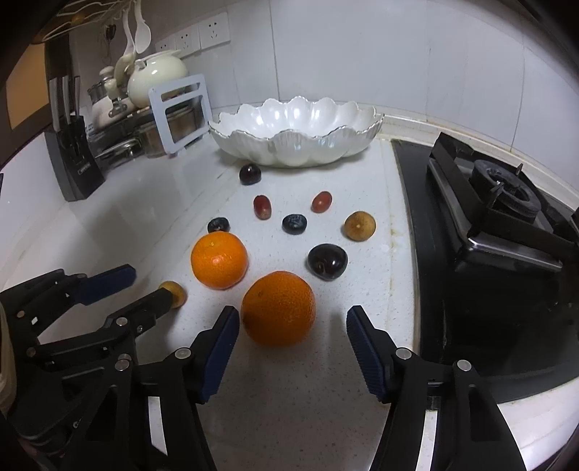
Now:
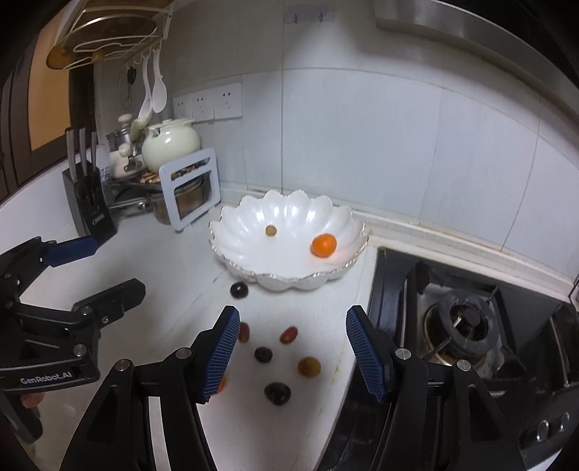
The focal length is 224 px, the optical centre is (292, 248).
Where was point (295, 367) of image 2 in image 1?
[340, 232]
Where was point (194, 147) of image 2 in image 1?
[182, 74]
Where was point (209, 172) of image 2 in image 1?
[200, 97]
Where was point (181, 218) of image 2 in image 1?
[174, 142]
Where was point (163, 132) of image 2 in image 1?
[150, 63]
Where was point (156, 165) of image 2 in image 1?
[145, 94]
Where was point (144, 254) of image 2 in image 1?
[136, 182]
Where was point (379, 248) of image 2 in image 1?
[393, 140]
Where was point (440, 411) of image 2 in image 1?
on the gripper
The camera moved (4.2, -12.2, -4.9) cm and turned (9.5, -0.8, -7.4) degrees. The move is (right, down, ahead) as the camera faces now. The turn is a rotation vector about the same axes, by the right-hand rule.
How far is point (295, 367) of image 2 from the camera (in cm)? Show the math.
Same point in image 1: (340, 232)
Lens distortion: too large to triangulate
Depth: about 25.2 cm
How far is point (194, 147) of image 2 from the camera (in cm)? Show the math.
Same point in image 1: (182, 74)
Lens distortion: too large to triangulate
Depth: about 47.7 cm
